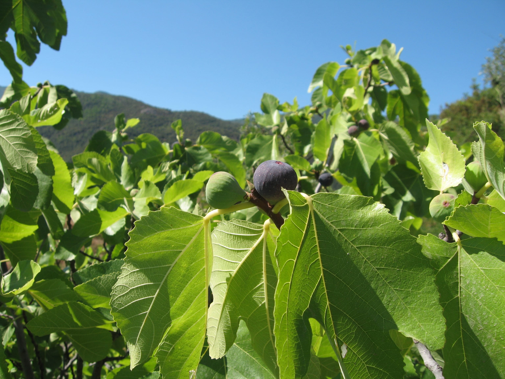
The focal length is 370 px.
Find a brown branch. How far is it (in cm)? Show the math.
Pixel: (265, 208)
Endpoints: (250, 191), (282, 225)
Size in pixels = sqrt((282 - 250)^2 + (225 - 191)^2) = 47 px
Actual size ≈ 4.2 cm
Distance from the camera = focal length * actual size / size in pixels = 370 * 4.2 / 47 = 33.1 cm
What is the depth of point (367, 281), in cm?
27.7
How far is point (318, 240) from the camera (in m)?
0.287
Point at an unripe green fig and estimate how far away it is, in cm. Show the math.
Pixel: (223, 190)
Endpoints: (207, 183), (243, 199)
Size in pixels = sqrt((243 - 207)^2 + (199 - 183)^2) = 39 px
Actual size ≈ 3.4 cm
Distance from the camera = focal length * actual size / size in pixels = 370 * 3.4 / 39 = 32.3 cm
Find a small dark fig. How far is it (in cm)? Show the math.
Pixel: (274, 180)
Endpoints: (255, 188), (295, 171)
Size in pixels = sqrt((295 - 255)^2 + (188 - 171)^2) = 43 px
Actual size ≈ 3.8 cm
Distance from the camera = focal length * actual size / size in pixels = 370 * 3.8 / 43 = 32.7 cm
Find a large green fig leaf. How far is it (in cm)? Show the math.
Pixel: (242, 288)
Endpoints: (243, 221), (270, 370)
Size in pixels = sqrt((270 - 243)^2 + (370 - 221)^2) = 151 px
Actual size ≈ 13.3 cm
Distance from the camera = focal length * actual size / size in pixels = 370 * 13.3 / 151 = 32.6 cm
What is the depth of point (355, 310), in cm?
28.2
